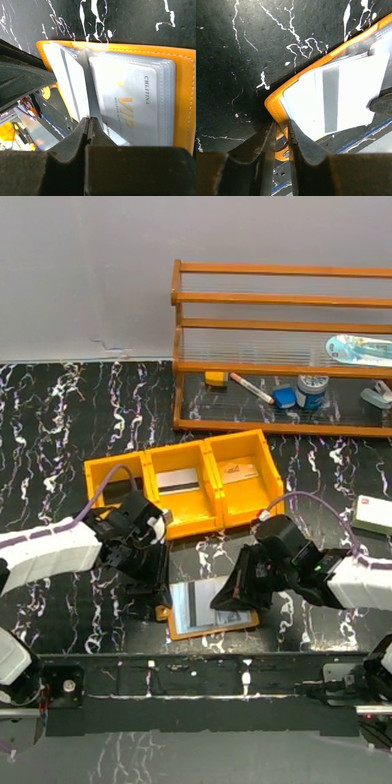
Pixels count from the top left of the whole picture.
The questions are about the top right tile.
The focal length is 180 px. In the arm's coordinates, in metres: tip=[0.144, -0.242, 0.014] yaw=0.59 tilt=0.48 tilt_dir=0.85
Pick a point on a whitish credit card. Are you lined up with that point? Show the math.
Whitish credit card: at (352, 92)
Spot straight below the gripper: (280, 120)
Gap right in the picture ~ 0.058 m
Gap up in the picture ~ 0.022 m
Picture right, in the arm's axes = (cos(yaw), sin(yaw)) = (cos(0.59), sin(0.59)) = (0.831, 0.556)
Picture up, in the arm's axes = (-sin(yaw), cos(yaw)) = (-0.556, 0.831)
Move = gap right * picture right + gap up * picture up = 0.058 * (0.831, 0.556) + 0.022 * (-0.556, 0.831) = (0.036, 0.051) m
Goal = tip + move = (0.144, -0.242) + (0.036, 0.051) = (0.180, -0.191) m
Distance to move = sqrt(0.036**2 + 0.051**2) = 0.062 m
Lined up (within 0.02 m)? 0.062 >= 0.02, so no
